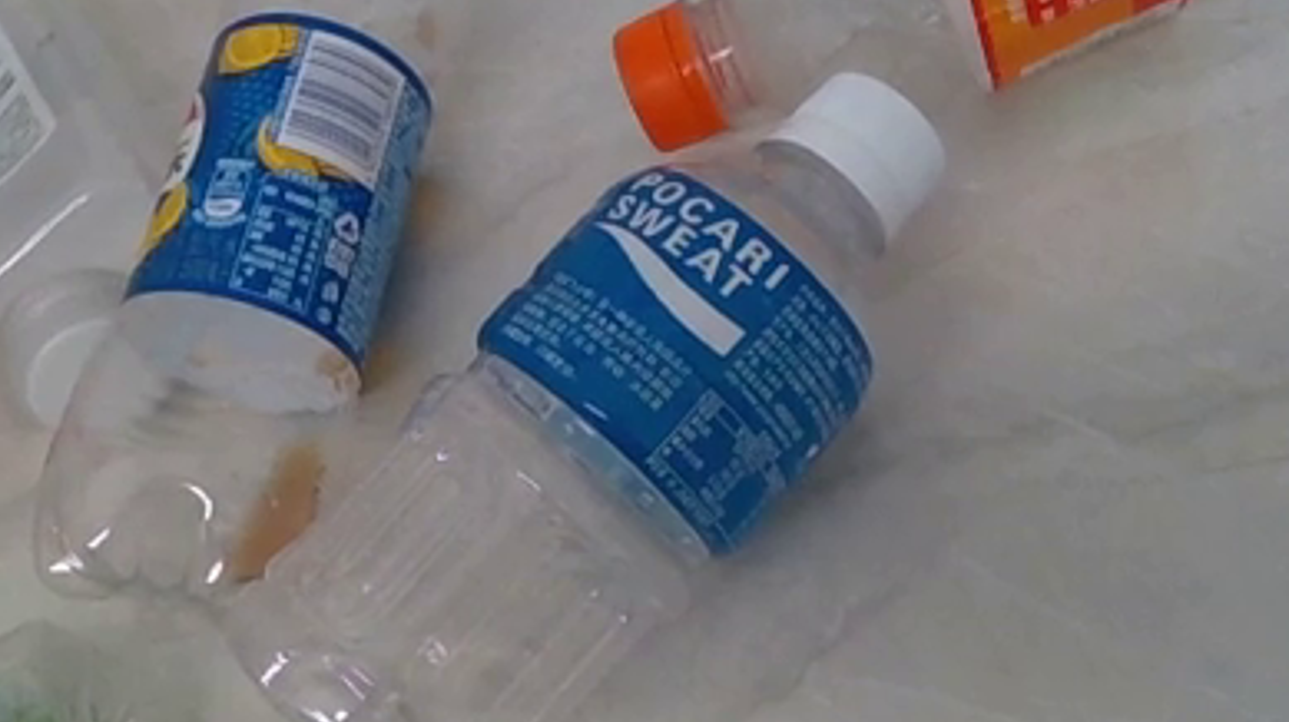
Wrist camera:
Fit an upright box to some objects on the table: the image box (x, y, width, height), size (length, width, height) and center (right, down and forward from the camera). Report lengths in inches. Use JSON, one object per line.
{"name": "clear plastic bottle white label", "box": [477, 169, 394, 384], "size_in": [1.9, 1.8, 2.6], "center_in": [0.5, 0.3, 9.8]}

